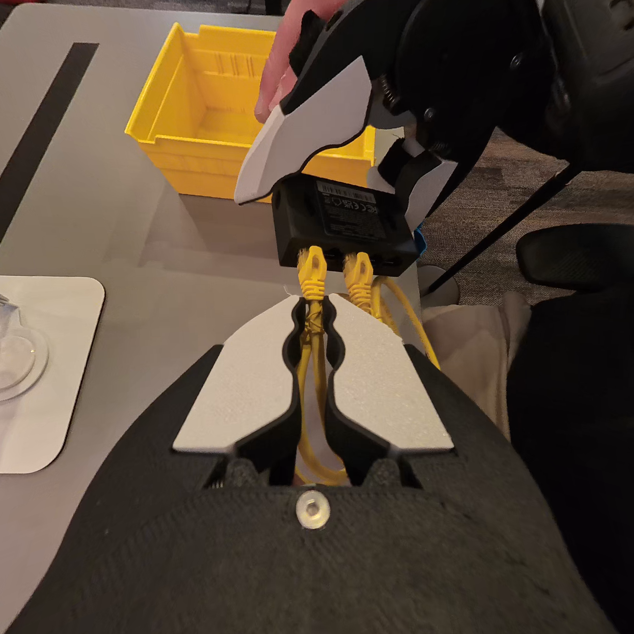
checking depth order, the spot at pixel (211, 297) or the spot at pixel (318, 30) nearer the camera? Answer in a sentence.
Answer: Pretty sure it's the spot at pixel (318, 30).
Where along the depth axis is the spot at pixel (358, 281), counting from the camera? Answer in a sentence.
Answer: It's about 14.9 cm away.
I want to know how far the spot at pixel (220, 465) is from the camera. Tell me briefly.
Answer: Maybe 6.0 cm.
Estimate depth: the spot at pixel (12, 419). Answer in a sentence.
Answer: It's roughly 29.7 cm from the lens.
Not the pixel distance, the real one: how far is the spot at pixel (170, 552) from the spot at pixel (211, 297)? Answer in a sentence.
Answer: I'd say 33.9 cm.
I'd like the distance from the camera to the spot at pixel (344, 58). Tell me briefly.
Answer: Estimated at 11.8 cm.
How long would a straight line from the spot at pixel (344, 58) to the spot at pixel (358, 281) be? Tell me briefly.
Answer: roughly 9.6 cm
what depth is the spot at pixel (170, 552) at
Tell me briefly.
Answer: 4.3 cm, roughly.
